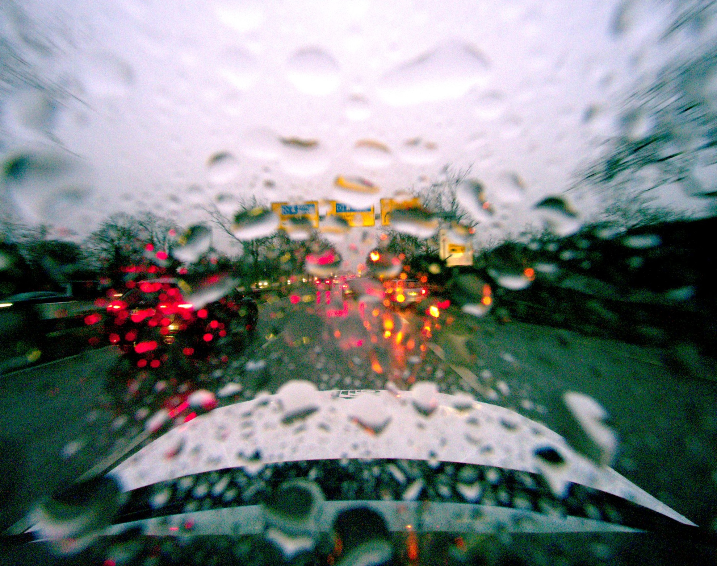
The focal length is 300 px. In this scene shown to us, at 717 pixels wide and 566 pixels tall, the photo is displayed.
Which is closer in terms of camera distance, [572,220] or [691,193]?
[691,193]

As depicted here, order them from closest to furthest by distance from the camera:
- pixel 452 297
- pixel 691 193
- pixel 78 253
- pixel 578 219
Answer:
pixel 691 193 → pixel 452 297 → pixel 578 219 → pixel 78 253

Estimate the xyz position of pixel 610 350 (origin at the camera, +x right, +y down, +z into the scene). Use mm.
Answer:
(5136, 1358, 6286)

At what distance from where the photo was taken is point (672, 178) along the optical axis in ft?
41.4

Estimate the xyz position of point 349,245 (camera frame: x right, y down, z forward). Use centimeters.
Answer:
(-71, -268, 2164)

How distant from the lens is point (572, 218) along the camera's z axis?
97.4 feet

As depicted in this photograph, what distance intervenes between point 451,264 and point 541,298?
35.6 ft

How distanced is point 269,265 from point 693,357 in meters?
20.3

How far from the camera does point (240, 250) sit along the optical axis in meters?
21.0

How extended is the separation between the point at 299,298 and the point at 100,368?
1693 centimetres

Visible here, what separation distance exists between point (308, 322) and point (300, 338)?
3.92 ft

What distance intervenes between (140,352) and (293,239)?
17.1 metres

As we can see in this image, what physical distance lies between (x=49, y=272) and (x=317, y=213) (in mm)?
37907

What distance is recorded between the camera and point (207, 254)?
20.8 m

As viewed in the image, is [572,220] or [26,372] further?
[572,220]

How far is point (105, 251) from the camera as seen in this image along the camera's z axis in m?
40.7

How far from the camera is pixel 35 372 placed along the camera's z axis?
529 centimetres

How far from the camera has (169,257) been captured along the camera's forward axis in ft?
173

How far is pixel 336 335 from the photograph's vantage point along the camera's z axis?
2152 centimetres

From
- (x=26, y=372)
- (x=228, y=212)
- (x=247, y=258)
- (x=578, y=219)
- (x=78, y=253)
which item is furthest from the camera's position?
(x=78, y=253)

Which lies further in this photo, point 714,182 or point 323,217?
point 323,217

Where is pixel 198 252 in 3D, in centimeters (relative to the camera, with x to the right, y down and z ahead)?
(-1069, -202, 1963)

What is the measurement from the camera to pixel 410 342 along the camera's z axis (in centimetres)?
1433
